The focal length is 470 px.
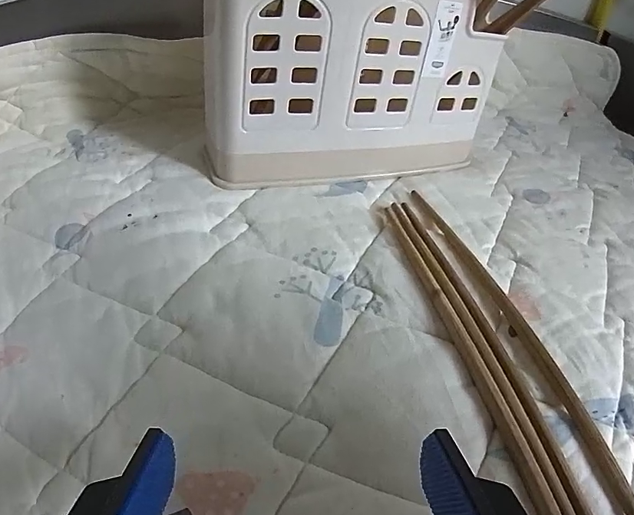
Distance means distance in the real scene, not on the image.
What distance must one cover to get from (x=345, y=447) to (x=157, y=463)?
86mm

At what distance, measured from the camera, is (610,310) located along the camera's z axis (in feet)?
0.79

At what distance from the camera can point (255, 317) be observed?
0.21m

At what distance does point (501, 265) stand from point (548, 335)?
0.176ft

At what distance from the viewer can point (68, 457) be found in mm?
146

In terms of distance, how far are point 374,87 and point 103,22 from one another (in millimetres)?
215

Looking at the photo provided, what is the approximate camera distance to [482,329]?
214 mm

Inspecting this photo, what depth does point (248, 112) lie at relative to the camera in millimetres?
256

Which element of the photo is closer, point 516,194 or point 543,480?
point 543,480

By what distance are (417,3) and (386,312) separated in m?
0.17

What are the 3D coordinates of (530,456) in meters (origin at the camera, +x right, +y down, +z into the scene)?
(0.087, 0.077, 0.164)

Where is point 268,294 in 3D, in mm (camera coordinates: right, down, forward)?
(-23, 17, 219)

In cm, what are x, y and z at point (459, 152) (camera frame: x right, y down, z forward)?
(10.5, -7.9, 33.5)

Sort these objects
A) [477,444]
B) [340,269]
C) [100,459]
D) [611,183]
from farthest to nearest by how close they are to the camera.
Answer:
[611,183] > [340,269] > [477,444] > [100,459]

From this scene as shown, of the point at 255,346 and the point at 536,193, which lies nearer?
the point at 255,346

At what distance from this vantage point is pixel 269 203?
10.74 inches

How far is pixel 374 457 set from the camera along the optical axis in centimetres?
16.5

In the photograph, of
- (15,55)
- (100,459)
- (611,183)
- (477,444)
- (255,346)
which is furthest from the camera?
(611,183)

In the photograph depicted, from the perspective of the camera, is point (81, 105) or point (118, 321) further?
point (81, 105)

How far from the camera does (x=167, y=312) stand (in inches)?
8.02

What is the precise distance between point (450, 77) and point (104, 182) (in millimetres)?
229

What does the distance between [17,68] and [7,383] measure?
0.26m

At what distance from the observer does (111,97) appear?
0.34 metres
